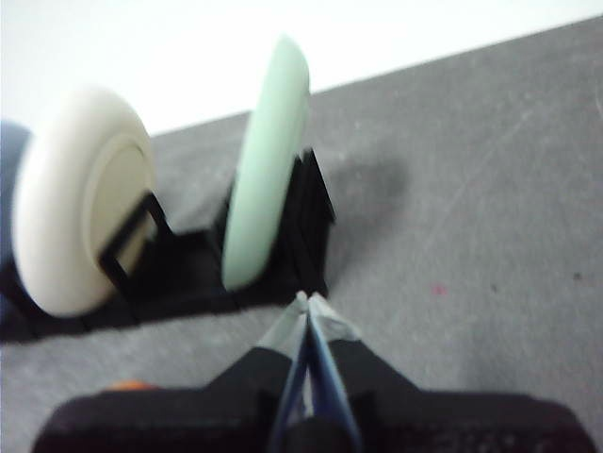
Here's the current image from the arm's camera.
Estimate the real-world distance between the cream plate at pixel x=81, y=198 and the green plate at pixel x=268, y=156. Report lengths in inches.
Answer: Straight line: 6.1 in.
Quick check: how far is the point at x=361, y=109 from the point at x=325, y=207, in inches?
Answer: Straight line: 10.8 in.
What's the 3D distance the point at x=69, y=394 to the point at x=359, y=299, in inches?
Answer: Around 9.6 in, point to point.
Where along the depth axis is the cream plate at pixel x=81, y=198, counting from the camera, in inches?
Answer: About 12.3 in.
dist the point at x=254, y=21 to the point at x=287, y=146, in inches?
Answer: 20.4 in or so.
From the camera's viewpoint, is the point at x=287, y=146 closer in than the point at x=361, y=109? Yes or no?
Answer: yes
Give me the range from the camera to the point at x=325, y=207. Report lengths in inches.
Answer: That's 16.2 in.
Depth check: which is nearer the camera, the green plate at pixel x=268, y=156 or the point at x=359, y=299?
Answer: The green plate at pixel x=268, y=156 is closest.
